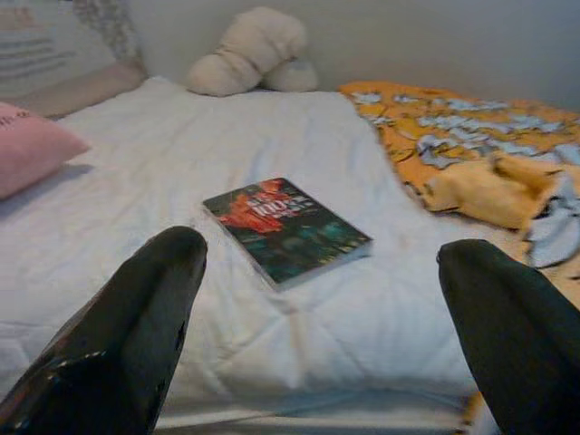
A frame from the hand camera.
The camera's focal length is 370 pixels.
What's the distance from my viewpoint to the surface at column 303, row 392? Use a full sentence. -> The photo places the surface at column 303, row 392 at a depth of 353 mm.
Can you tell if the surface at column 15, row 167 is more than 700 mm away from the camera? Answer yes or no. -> No.
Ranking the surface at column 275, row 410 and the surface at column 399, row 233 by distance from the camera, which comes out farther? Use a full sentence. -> Comparing how far the surface at column 275, row 410 and the surface at column 399, row 233 are from the camera, the farther is the surface at column 399, row 233.
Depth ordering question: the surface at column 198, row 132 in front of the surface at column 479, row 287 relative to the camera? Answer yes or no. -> No.
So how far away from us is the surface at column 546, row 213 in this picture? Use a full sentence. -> From where the picture was taken, the surface at column 546, row 213 is about 447 mm away.
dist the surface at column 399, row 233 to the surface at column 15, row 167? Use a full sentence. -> A string stretched from the surface at column 399, row 233 to the surface at column 15, row 167 would measure 518 mm.
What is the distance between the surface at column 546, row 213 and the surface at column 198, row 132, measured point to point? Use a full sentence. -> The actual distance between the surface at column 546, row 213 and the surface at column 198, row 132 is close to 685 mm.
